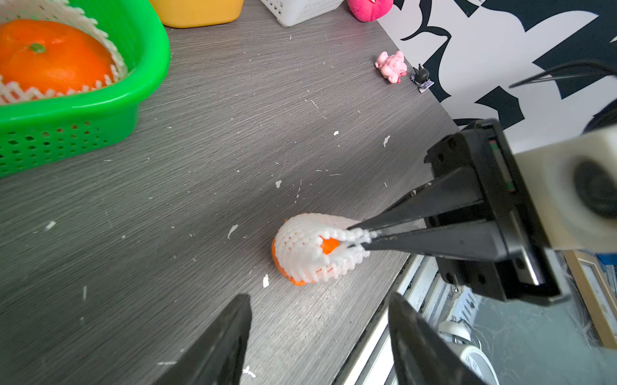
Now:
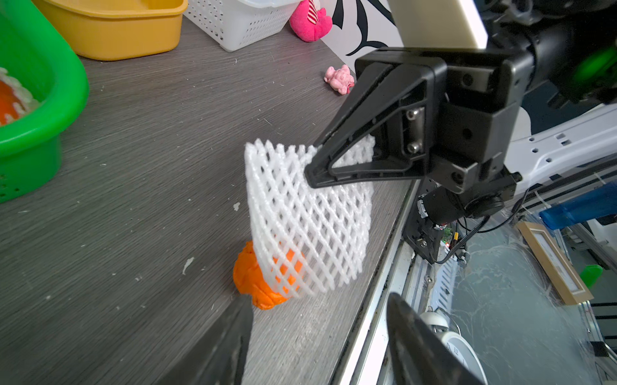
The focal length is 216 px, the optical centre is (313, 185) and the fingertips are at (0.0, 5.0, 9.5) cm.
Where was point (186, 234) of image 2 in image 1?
[233, 202]
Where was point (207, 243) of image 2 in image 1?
[250, 214]
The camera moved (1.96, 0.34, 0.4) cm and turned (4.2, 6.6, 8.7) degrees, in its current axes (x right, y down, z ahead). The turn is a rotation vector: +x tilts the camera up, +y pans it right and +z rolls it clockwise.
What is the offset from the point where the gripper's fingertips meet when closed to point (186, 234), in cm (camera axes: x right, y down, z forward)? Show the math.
Same point in image 1: (233, 202)
Lens distortion: small
Without the rotation = (233, 202) rotated by (-4.2, -6.6, -8.7) degrees = (207, 234)
Shift in x = 207 − 186 = 21 px
Pixels from centre = 207 − 313 = -106 px
Depth = (focal length × move right − pixels from centre × move ahead) ÷ shift = (216 × 1.96 − (-106) × 0.4) ÷ 21 = (423.36 − (-42.4)) ÷ 21 = 465.76 ÷ 21 = 22.2 cm
Right of the camera ≈ -13.2 cm
Down from the camera ≈ 4.7 cm
From the fingertips = (right, down, depth) − fingertips = (-13.2, 4.7, 22.2) − (0.0, 5.0, 9.5) = (-13.2, -0.3, 12.7) cm
Between the fingers? no
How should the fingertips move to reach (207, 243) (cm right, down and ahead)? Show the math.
Same point in image 1: (250, 214)
Lens distortion: small
Without the rotation = (250, 214) rotated by (-4.2, -6.6, -8.7) degrees = (228, 244)
Shift in x = 228 − 207 = 21 px
Pixels from centre = 228 − 313 = -85 px
Depth = (focal length × move right − pixels from centre × move ahead) ÷ shift = (216 × 1.96 − (-85) × 0.4) ÷ 21 = (423.36 − (-34)) ÷ 21 = 457.36 ÷ 21 = 21.8 cm
Right of the camera ≈ -10.8 cm
Down from the camera ≈ 5.6 cm
From the fingertips = (right, down, depth) − fingertips = (-10.8, 5.6, 21.8) − (0.0, 5.0, 9.5) = (-10.8, 0.6, 12.3) cm
Between the fingers? no
